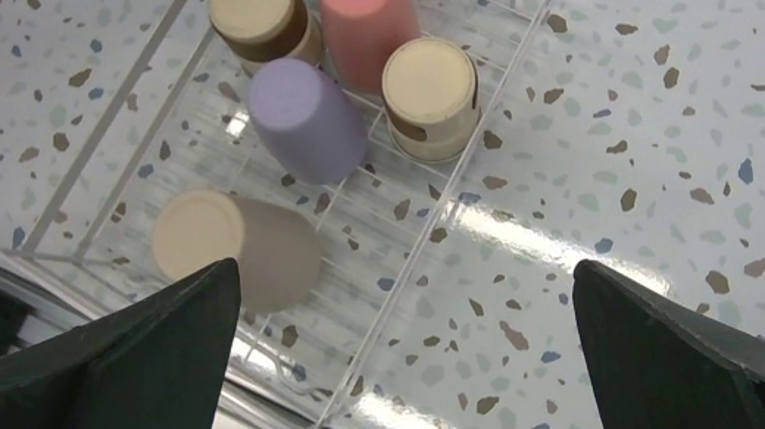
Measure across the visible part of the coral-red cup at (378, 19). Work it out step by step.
Physical span ≈ 6.6 cm
Endpoints: (323, 31), (414, 12)
Apparent span = √((414 − 323)² + (31 − 12)²) = 93 px
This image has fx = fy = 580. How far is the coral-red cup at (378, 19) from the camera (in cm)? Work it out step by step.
Depth = focal length × physical span ÷ apparent span = 580 × 6.6 ÷ 93 = 41.2 cm
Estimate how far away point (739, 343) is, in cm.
9.0
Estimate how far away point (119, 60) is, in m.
0.57
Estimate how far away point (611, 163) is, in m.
0.51
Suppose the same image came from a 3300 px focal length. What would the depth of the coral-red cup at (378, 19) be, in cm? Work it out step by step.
Depth = focal length × physical span ÷ apparent span = 3300 × 6.6 ÷ 93 = 234.2 cm
